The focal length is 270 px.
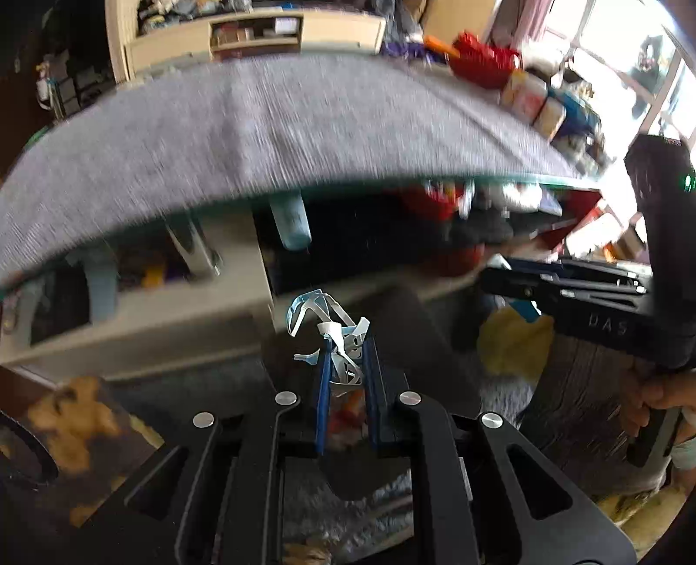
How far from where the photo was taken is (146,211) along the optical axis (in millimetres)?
132

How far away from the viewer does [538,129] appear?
405 mm

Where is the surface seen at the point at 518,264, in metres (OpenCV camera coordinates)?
(0.123, -0.011, 0.166)

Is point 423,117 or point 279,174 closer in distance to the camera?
point 279,174

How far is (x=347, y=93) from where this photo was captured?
0.266 meters

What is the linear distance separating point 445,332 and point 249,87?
22.68 inches

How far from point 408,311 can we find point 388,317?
0.026 m

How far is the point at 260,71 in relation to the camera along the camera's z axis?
294 millimetres

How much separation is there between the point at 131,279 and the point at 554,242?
107.5 centimetres

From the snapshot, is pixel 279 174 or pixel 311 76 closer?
pixel 279 174

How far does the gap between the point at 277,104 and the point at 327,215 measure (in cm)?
18.7

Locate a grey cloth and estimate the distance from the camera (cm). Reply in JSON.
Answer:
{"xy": [270, 144], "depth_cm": 18.3}

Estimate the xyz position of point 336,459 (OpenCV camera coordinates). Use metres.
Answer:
(-0.012, 0.173, 0.217)

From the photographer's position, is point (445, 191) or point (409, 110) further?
point (445, 191)

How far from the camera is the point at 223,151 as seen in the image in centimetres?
17.1

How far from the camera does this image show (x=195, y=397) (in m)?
0.401

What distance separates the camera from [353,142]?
0.655ft

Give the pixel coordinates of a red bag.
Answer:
(483, 57)

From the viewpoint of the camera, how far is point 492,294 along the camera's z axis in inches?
6.14
